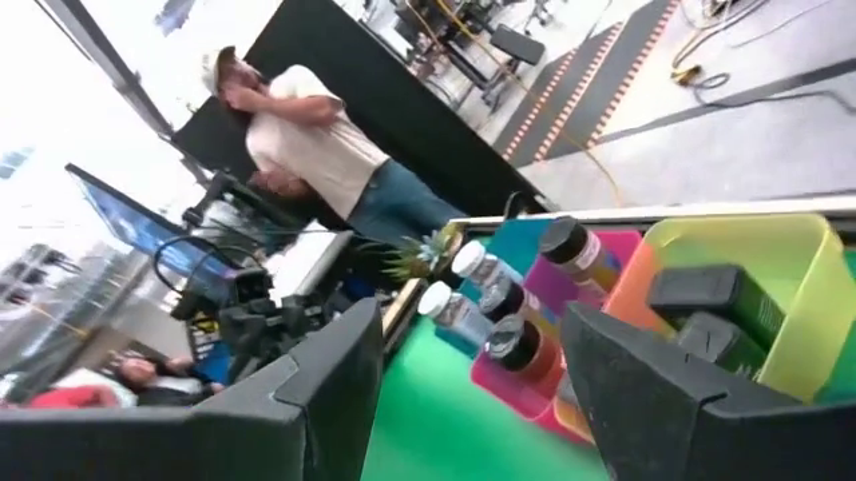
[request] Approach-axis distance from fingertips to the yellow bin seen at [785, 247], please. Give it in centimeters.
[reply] 18.3
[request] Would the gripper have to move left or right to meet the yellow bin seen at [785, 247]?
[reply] right
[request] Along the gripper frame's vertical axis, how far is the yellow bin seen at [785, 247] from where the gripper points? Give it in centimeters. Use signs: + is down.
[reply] 5.2
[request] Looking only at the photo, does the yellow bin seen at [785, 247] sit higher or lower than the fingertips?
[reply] higher
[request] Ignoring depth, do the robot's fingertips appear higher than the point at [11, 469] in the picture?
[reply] yes
